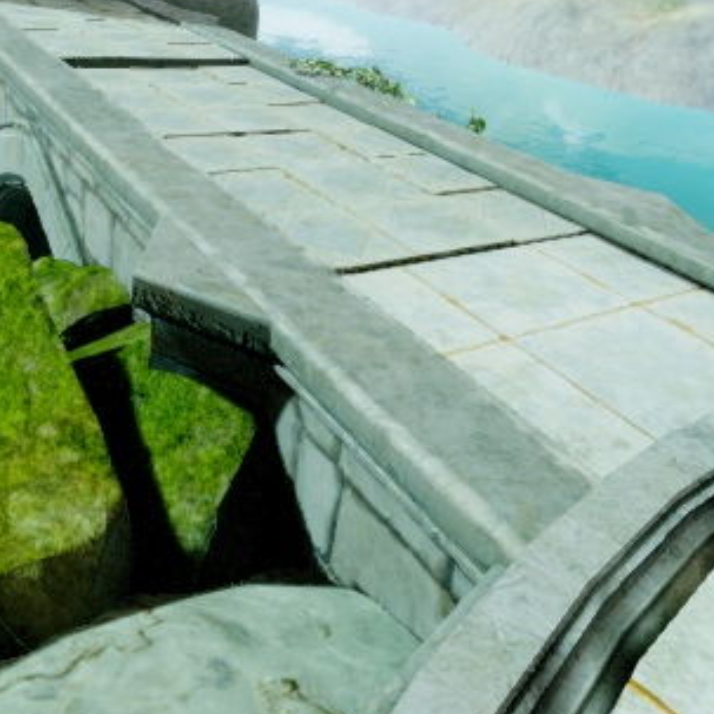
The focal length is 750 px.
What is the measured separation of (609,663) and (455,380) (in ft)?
4.68

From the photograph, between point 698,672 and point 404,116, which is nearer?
point 698,672

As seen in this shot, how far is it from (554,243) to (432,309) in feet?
6.07

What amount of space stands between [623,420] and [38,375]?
10.3 ft

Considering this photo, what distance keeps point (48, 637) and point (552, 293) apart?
377 cm

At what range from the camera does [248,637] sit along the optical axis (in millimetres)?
3394

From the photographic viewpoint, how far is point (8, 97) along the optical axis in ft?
28.1

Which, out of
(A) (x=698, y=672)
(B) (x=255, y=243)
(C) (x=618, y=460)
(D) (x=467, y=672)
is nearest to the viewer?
(D) (x=467, y=672)

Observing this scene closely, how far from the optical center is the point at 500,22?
4826 cm

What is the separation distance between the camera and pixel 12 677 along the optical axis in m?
3.06

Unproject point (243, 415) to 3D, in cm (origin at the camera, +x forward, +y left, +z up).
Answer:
(445, 67, -32)

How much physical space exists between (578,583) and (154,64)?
29.1ft

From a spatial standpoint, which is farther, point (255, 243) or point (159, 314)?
point (255, 243)

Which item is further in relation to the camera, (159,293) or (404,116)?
(404,116)

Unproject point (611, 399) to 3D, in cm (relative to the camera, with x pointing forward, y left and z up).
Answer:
(435, -136, -19)

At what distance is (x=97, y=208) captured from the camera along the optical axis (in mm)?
6432

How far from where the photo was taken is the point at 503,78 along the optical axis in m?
45.0

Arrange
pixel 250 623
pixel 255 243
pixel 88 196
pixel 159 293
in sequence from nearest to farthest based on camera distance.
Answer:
pixel 250 623 → pixel 159 293 → pixel 255 243 → pixel 88 196

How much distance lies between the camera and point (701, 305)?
564 cm

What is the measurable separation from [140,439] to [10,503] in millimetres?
988

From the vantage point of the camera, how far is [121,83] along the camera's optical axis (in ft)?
28.0

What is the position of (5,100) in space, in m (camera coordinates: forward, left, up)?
(8.69, 4.40, 3.21)

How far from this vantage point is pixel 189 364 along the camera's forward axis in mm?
4541
